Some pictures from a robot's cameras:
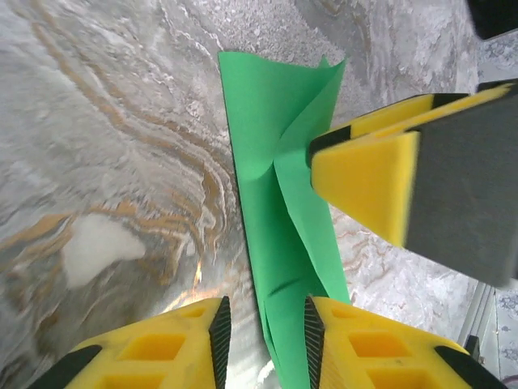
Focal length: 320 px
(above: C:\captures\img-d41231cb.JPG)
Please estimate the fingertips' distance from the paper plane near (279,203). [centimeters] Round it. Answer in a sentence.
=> The gap from the gripper tips to the paper plane near (279,203) is around 6 cm.
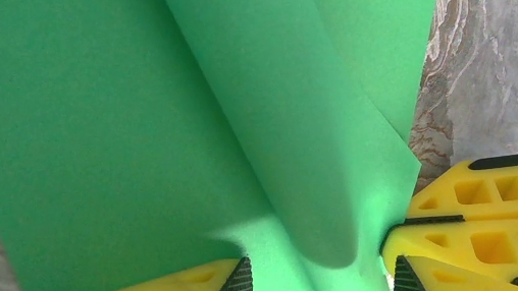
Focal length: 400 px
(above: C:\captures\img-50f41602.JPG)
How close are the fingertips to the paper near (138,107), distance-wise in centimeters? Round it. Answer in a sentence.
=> The distance from the fingertips to the paper near (138,107) is 6 cm.
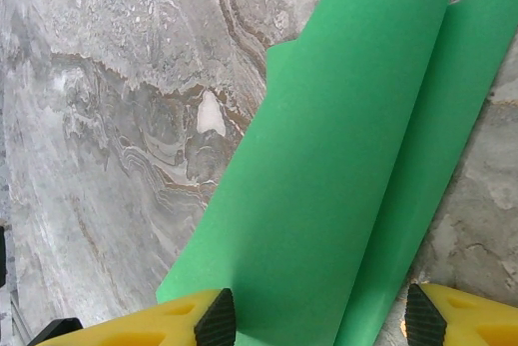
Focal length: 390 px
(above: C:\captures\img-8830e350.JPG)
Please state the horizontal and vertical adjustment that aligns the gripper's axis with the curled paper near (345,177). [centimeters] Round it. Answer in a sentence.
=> The end effector points straight at the curled paper near (345,177) after shifting 1 cm right and 3 cm up.
